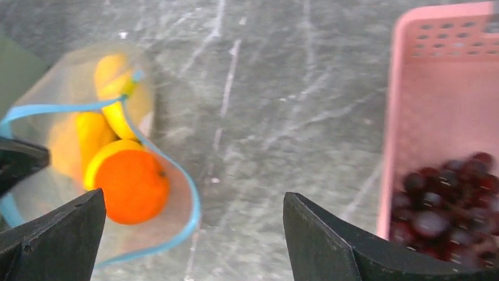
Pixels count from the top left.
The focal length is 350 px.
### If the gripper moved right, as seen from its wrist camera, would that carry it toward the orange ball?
no

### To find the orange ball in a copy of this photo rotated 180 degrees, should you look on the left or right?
right

